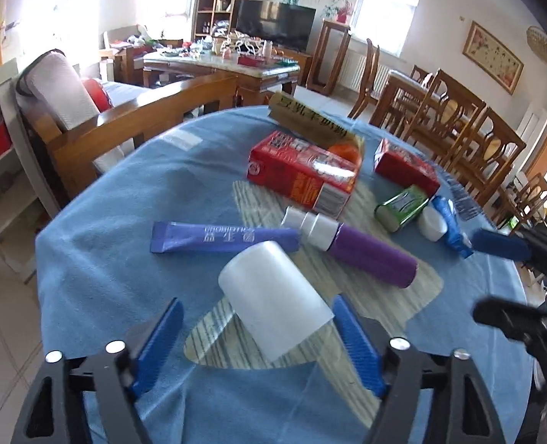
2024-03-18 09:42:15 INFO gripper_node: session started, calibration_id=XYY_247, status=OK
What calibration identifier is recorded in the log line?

It is XYY_247.

How far away from the viewer does point (164, 379) sit, in inches? Digits only.

3.6

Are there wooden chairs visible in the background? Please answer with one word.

Yes

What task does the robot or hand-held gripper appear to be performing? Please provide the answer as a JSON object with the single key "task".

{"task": "picking up or placing an object on a cluttered table"}

depth of the spot at (275, 298)
Answer in inches. Digits only.

3.9

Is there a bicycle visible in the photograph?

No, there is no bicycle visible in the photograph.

